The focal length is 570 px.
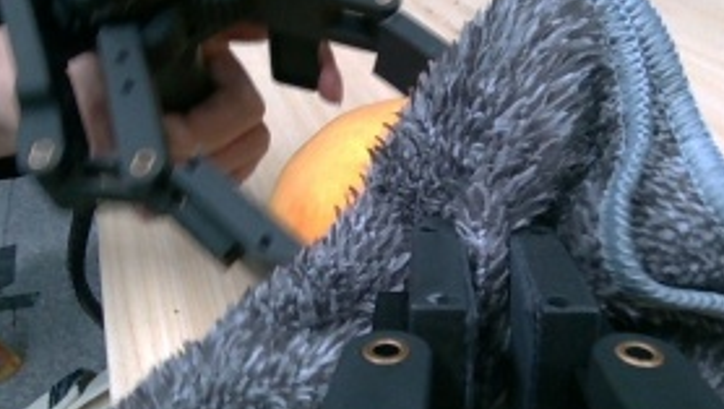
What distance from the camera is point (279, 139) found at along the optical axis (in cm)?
35.1

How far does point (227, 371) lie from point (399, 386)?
3.8 centimetres

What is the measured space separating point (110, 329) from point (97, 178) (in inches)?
5.62

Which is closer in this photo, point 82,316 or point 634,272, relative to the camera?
point 634,272

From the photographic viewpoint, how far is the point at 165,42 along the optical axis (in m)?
0.171

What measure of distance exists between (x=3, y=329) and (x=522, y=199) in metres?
1.414

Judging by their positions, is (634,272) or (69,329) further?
(69,329)

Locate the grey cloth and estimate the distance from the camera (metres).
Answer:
(548, 128), 0.081 metres

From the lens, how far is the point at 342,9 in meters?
0.171

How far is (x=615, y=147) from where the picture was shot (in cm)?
8.3

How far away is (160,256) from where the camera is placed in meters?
0.294

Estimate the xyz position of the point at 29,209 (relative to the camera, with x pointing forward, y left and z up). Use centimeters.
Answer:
(155.5, 85.2, -1.5)

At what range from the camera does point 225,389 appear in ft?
0.290

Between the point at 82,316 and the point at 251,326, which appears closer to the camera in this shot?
the point at 251,326

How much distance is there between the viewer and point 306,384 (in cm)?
8.7

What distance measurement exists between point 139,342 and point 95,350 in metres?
1.029

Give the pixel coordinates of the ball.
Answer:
(326, 173)

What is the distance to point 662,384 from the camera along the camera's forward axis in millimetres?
58

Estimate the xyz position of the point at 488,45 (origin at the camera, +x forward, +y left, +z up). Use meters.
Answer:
(0.087, -0.020, 0.025)
